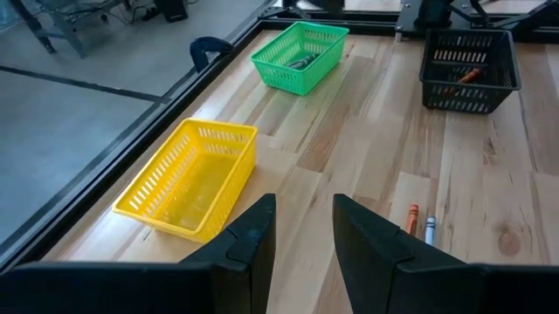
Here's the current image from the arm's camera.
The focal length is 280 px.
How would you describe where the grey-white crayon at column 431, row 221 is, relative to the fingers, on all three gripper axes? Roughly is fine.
right 143 mm, down 102 mm, forward 153 mm
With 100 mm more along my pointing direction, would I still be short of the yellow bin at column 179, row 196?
yes
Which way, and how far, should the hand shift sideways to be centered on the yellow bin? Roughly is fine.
left 142 mm
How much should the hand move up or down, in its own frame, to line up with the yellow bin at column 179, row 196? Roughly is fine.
down 114 mm
